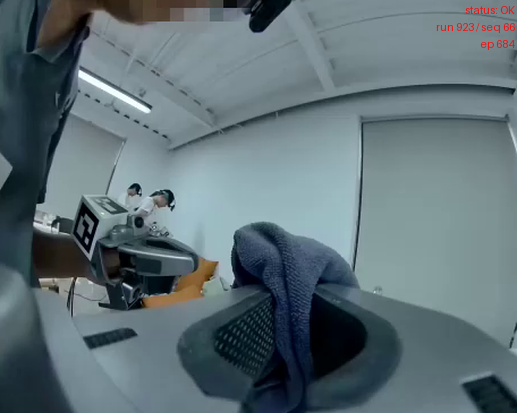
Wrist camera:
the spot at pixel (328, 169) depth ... 142.1 centimeters
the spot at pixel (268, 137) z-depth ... 201.9 centimeters
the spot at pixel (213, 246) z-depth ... 227.6 centimeters
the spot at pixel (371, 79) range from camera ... 105.1 centimeters
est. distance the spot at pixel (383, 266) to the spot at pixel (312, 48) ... 186.1 centimeters
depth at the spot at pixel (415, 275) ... 88.7 centimeters
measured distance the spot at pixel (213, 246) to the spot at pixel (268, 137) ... 156.2 centimeters
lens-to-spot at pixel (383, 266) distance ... 106.6 centimeters
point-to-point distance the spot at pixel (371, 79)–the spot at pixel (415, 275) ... 168.2 centimeters
